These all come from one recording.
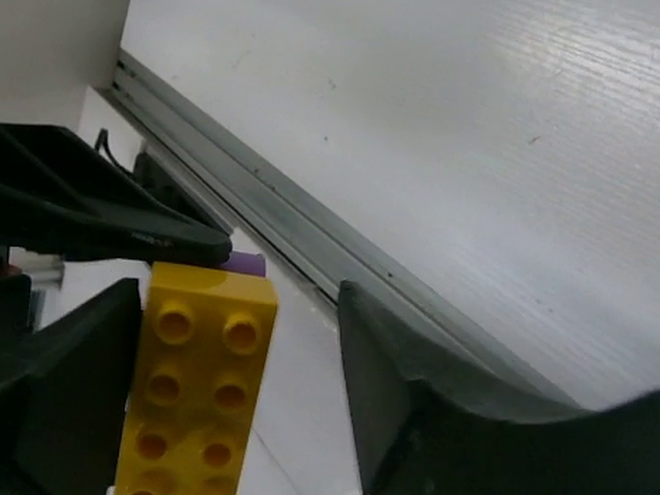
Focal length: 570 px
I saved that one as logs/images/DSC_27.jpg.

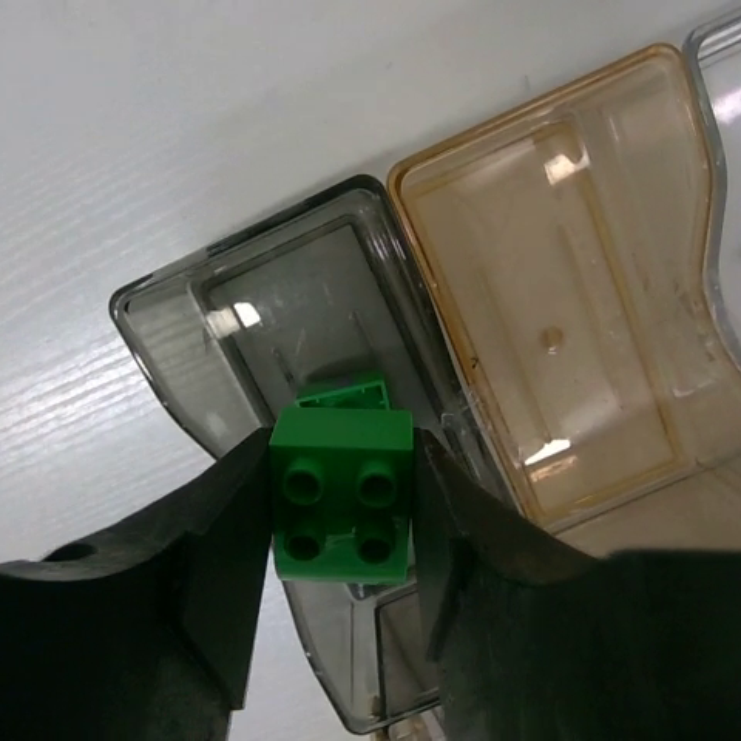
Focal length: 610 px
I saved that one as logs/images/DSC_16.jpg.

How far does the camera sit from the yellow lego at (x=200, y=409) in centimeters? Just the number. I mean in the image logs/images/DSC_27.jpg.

13.6

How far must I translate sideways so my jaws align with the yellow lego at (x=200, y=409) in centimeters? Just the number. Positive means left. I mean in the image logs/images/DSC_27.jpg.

0.9

